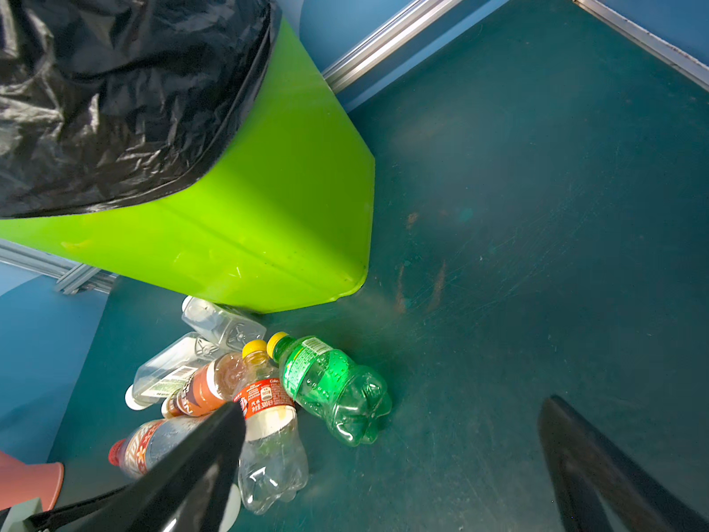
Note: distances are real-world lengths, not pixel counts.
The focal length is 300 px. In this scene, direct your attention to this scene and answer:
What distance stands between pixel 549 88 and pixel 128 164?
426mm

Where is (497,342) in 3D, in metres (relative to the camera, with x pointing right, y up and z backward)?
(0.131, -0.065, -0.265)

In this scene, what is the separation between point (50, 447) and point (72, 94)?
0.818m

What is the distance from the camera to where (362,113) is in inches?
21.13

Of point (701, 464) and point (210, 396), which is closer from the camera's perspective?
point (701, 464)

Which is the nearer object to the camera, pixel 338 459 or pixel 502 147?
pixel 338 459

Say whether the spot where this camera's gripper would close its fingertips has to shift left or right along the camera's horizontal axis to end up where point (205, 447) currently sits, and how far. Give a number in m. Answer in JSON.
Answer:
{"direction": "left", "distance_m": 0.046}

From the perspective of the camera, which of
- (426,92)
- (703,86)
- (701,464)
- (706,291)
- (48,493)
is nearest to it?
(701,464)

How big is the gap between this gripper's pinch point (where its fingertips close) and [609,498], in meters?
0.059

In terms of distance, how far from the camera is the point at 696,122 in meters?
0.232

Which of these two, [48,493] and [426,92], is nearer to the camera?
[426,92]

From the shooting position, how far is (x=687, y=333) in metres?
0.194

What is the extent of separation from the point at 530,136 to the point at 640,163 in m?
0.109

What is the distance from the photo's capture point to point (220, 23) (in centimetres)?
21.4

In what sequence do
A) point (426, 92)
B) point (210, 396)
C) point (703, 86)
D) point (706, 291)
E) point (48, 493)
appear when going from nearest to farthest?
point (706, 291) → point (703, 86) → point (210, 396) → point (426, 92) → point (48, 493)

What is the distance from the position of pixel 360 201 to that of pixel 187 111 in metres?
0.228

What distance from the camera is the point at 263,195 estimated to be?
0.821 feet

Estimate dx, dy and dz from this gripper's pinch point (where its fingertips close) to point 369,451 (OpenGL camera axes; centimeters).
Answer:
(0.8, -12.3, -20.1)

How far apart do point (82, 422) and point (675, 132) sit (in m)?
0.999

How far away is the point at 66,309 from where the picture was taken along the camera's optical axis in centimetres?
77.7

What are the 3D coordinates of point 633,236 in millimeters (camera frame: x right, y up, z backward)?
(238, 23, -232)

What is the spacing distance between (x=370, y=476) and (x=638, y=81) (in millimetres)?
458

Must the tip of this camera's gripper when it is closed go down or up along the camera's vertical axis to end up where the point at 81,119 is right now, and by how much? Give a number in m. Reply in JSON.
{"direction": "up", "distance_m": 0.116}

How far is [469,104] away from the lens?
1.295 ft

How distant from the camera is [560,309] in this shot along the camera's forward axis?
9.67 inches

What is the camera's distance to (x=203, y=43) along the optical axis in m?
0.203

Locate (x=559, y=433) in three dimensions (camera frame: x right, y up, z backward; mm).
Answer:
(58, -44, -81)
